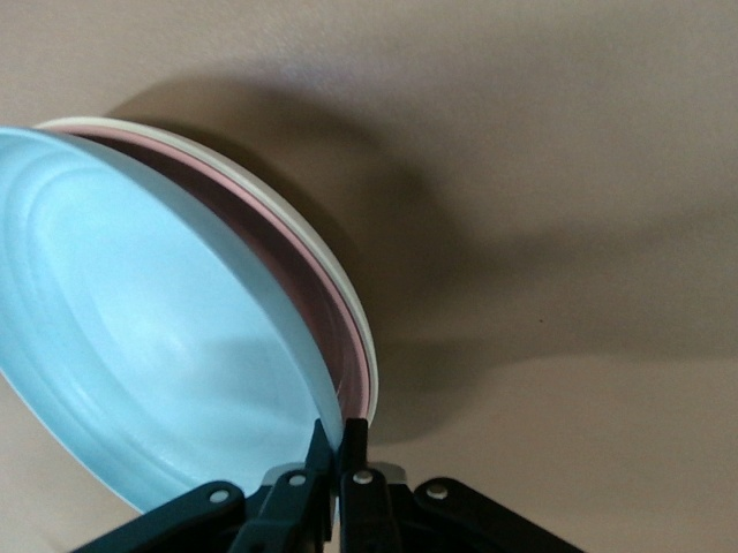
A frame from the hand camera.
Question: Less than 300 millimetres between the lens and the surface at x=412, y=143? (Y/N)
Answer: Y

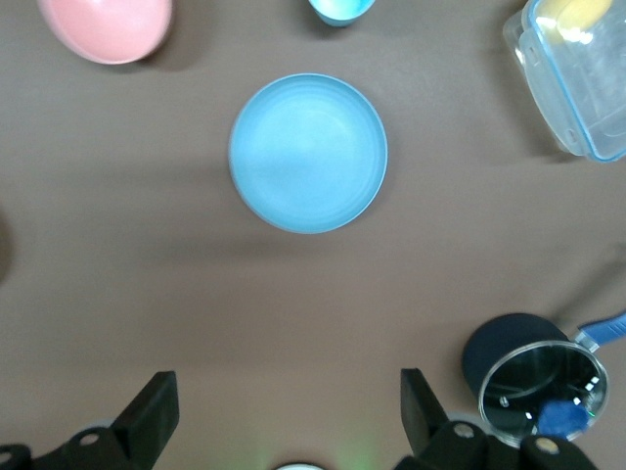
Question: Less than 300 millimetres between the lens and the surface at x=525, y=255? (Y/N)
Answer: N

